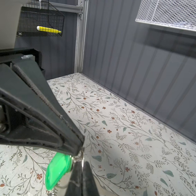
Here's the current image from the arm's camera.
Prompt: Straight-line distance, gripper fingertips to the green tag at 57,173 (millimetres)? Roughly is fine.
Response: 21 mm.

